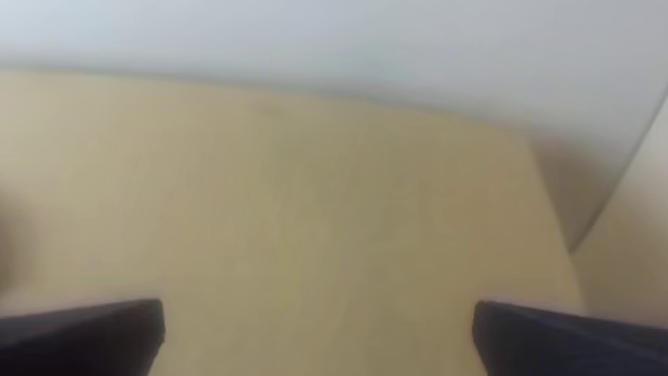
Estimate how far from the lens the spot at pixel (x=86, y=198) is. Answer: around 17.1 in
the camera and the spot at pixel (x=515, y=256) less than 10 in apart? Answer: no
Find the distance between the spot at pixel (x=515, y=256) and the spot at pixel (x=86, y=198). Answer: around 16.0 in
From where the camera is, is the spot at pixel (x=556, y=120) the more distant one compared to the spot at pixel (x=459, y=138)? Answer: yes
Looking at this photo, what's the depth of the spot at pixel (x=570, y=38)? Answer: around 25.0 in
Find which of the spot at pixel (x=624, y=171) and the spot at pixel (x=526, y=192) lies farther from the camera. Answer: the spot at pixel (x=624, y=171)
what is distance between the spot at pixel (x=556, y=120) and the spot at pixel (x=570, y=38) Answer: around 5.6 in
